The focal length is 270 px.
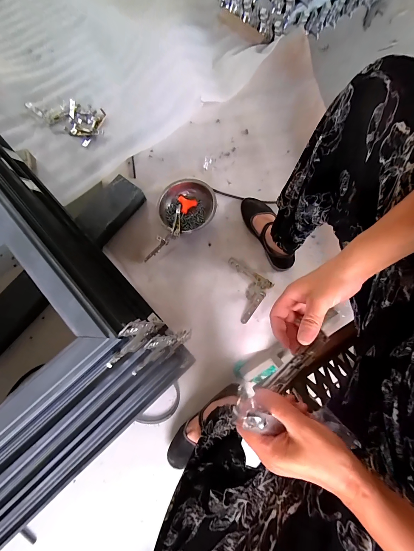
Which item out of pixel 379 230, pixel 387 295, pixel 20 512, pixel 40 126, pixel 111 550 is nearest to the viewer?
pixel 379 230

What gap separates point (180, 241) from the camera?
2.702 feet

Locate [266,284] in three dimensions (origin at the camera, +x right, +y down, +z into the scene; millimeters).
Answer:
(176, 27, 785)

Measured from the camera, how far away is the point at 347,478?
9.87 inches

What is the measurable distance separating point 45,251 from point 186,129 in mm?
773

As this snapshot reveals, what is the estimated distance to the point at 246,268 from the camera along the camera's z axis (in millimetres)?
809

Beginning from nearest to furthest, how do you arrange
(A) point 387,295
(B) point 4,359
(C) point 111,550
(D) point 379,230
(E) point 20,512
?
(D) point 379,230, (A) point 387,295, (E) point 20,512, (C) point 111,550, (B) point 4,359

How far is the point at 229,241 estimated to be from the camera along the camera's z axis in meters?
0.830

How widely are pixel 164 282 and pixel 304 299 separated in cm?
51.6

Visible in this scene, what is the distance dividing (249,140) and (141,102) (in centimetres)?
42.1

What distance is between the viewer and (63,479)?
540 millimetres

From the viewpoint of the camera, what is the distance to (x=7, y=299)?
32.43 inches

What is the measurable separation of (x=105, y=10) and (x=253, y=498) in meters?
1.665

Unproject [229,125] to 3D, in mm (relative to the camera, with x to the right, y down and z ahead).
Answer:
(85, -559, 991)

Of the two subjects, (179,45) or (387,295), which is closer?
(387,295)

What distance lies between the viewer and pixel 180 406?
2.369ft

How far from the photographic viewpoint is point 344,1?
0.960m

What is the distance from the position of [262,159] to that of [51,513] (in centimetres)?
116.3

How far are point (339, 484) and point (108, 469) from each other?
66.2cm

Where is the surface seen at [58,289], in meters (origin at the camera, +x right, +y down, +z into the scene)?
(-0.205, 0.019, 0.368)

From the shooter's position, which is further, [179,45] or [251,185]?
[179,45]

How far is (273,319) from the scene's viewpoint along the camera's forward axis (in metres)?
0.370

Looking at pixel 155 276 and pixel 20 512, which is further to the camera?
pixel 155 276
